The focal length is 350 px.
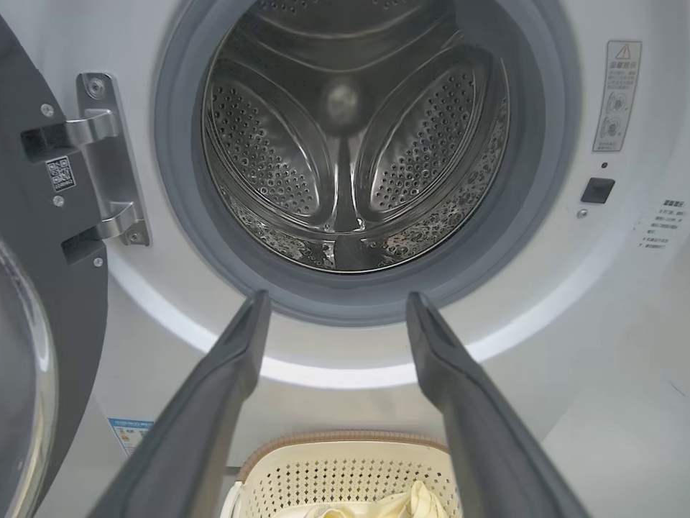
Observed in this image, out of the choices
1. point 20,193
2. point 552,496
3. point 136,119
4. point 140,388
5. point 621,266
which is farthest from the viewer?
point 140,388

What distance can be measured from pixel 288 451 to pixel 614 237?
1.339ft

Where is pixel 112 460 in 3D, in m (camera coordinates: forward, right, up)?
(0.505, -0.339, -0.296)

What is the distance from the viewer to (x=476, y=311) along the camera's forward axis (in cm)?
36.5

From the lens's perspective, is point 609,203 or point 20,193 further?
point 609,203

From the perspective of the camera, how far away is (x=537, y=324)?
0.354 metres

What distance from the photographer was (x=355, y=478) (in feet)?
1.526

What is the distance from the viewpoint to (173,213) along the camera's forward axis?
0.294 meters

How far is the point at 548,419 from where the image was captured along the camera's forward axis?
444 mm

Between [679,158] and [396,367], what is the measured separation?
31.4 cm

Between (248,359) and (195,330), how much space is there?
1.020ft

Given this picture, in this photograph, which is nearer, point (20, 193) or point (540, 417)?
point (20, 193)

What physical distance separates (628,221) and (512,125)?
0.428 feet

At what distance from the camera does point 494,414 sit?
2.67 inches

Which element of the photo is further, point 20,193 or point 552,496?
point 20,193

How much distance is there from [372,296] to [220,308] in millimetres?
155

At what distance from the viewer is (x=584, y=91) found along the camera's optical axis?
0.816 feet

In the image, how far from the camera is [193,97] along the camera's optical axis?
0.241 metres

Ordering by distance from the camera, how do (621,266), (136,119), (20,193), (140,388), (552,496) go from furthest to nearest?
1. (140,388)
2. (621,266)
3. (136,119)
4. (20,193)
5. (552,496)

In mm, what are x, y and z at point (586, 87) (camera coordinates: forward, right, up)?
(247, 172, 123)

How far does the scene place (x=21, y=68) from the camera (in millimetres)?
181

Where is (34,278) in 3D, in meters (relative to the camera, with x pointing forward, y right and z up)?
(0.206, -0.188, -0.012)

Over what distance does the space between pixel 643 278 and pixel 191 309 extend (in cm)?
43.1
